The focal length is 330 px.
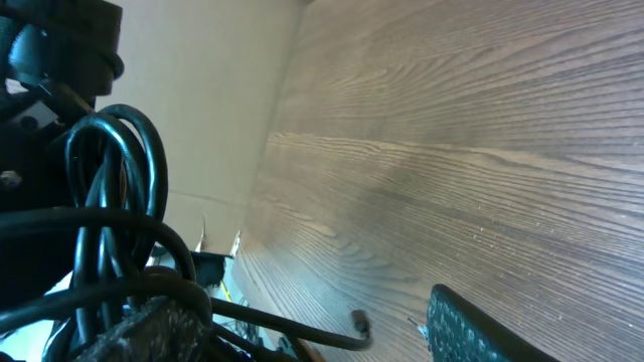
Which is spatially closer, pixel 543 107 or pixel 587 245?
pixel 587 245

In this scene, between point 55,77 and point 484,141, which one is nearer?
point 55,77

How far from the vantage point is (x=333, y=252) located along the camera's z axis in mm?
540

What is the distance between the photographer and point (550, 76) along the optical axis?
31.1 centimetres

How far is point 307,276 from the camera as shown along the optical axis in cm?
59.4

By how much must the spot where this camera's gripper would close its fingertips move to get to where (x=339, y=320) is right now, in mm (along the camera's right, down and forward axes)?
(31, 177, 394)

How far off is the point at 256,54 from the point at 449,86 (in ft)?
2.08

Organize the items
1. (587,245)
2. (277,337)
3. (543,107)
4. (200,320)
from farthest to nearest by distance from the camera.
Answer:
(277,337) > (543,107) > (587,245) > (200,320)

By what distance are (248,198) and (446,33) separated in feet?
2.22

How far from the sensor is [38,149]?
13.7 cm

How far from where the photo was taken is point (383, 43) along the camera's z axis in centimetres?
55.9

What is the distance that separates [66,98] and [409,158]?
382mm

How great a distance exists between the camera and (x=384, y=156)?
1.608ft

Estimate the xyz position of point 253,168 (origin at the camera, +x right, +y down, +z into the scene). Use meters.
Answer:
(-0.190, -0.031, 0.937)

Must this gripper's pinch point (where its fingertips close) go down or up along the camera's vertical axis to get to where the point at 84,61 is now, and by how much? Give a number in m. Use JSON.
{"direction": "up", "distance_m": 0.103}

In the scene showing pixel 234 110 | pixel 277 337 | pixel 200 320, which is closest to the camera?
pixel 200 320

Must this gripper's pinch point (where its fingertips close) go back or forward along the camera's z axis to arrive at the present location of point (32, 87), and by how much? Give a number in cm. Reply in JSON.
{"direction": "forward", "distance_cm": 4.6}

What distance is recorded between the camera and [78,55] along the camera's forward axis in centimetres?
18.6

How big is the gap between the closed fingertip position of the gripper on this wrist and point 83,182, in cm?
11.1

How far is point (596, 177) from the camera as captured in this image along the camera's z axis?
26.2 centimetres

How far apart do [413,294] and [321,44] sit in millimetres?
611

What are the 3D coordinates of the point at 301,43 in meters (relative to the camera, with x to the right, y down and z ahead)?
(-0.049, -0.370, 0.891)

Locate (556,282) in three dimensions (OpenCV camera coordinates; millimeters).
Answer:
(197, 85, 269)

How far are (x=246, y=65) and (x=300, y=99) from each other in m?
0.21

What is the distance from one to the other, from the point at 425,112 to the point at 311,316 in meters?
0.38

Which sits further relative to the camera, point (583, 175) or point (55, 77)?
point (583, 175)

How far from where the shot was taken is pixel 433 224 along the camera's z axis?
0.39 metres
